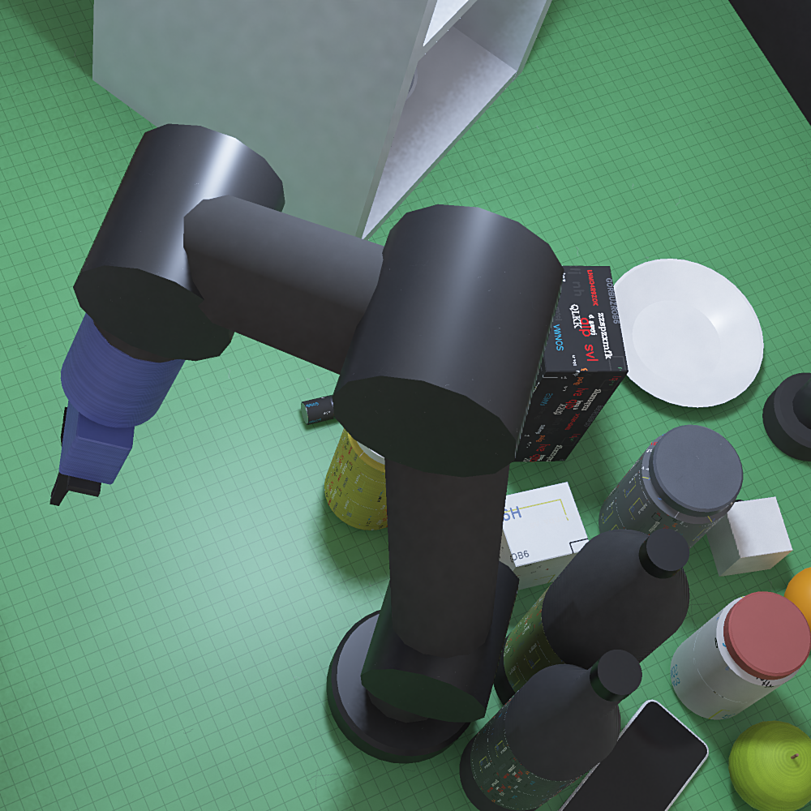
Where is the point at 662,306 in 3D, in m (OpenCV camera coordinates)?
(0.245, -0.094, 1.491)

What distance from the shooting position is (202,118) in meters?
1.41

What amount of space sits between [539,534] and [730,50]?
0.65 meters

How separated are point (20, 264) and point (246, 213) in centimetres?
59.1

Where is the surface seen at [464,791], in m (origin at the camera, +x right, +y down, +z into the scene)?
(0.047, 0.310, 1.260)

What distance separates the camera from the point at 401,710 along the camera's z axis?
121.4 cm

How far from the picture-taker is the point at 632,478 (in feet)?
4.26

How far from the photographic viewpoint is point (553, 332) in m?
1.25

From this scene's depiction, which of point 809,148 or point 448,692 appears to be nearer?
point 448,692

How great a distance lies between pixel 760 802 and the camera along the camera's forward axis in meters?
1.26

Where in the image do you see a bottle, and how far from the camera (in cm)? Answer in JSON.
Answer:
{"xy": [548, 734], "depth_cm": 107.8}

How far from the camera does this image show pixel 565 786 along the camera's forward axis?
1154 millimetres

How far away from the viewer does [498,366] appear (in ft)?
2.42

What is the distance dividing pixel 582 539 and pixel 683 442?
0.12 meters

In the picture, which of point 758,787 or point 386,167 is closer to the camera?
point 758,787

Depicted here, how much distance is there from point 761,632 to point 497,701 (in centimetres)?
22.6

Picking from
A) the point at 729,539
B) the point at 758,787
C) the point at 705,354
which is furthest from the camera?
the point at 705,354

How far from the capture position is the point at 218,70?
1.34 metres
